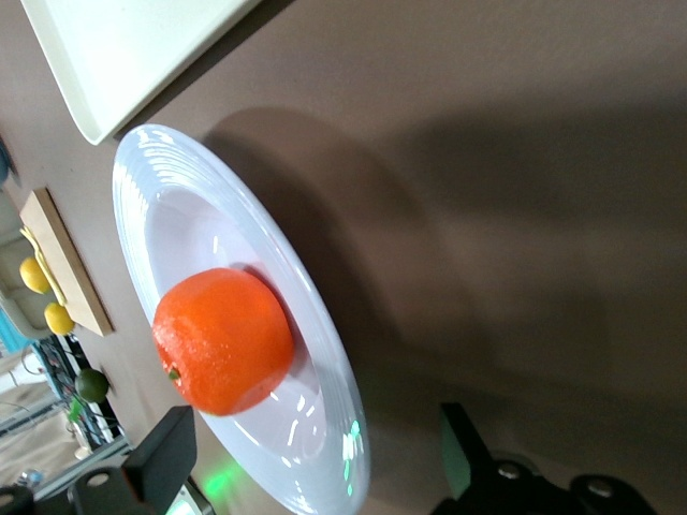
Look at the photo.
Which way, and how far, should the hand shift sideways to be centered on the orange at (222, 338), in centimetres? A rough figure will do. Roughly 4cm left for the orange at (222, 338).
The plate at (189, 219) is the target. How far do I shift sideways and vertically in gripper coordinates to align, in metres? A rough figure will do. It's 0.07m left and 0.07m up.
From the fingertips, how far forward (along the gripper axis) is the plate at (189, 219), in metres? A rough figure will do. 0.07m forward.
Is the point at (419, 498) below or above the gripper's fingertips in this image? The point at (419, 498) appears below the gripper's fingertips in the image.
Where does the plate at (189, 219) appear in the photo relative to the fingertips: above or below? The plate at (189, 219) appears above the fingertips in the photo.
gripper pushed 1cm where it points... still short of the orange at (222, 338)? yes
